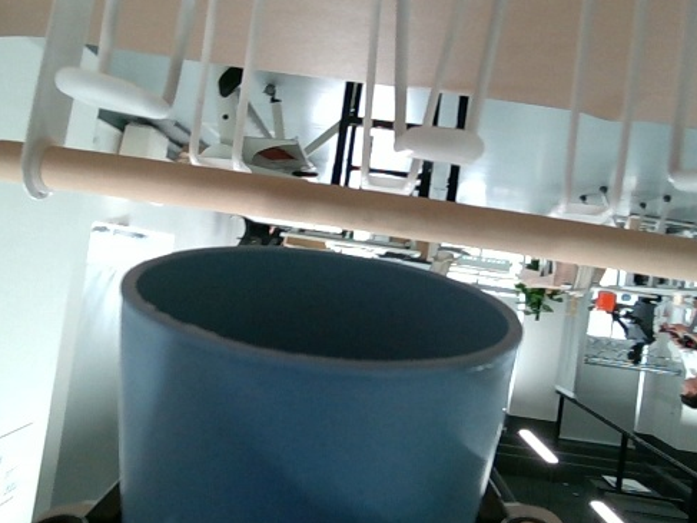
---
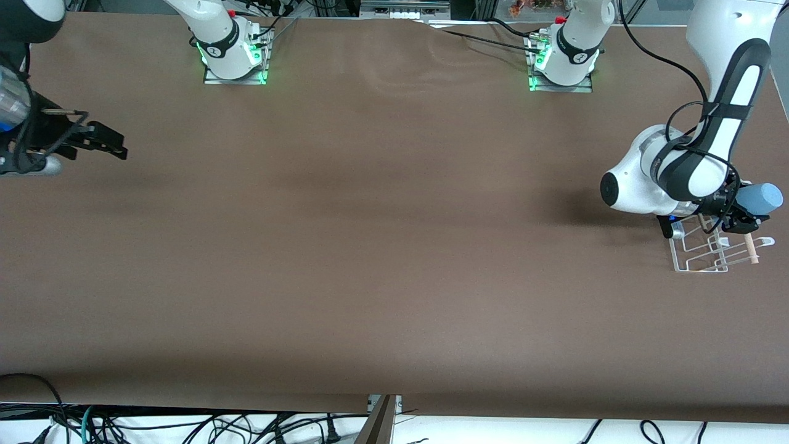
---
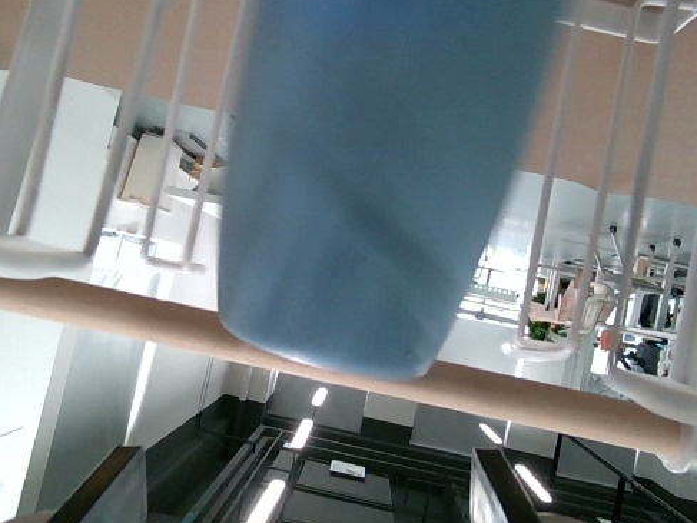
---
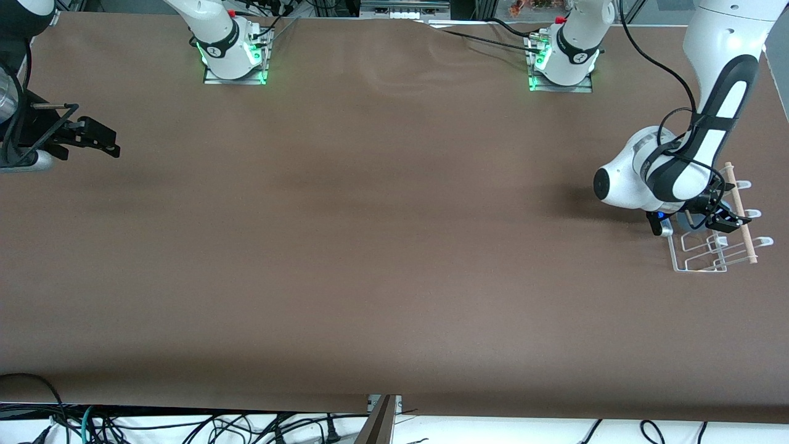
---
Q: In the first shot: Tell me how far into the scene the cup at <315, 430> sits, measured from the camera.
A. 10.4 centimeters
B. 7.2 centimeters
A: B
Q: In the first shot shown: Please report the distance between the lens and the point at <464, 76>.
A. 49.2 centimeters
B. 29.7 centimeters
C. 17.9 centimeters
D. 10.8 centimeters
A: A
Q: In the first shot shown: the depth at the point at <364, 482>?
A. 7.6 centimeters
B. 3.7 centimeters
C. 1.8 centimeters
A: A
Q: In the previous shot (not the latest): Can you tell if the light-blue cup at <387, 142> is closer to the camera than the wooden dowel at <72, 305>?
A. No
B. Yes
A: B
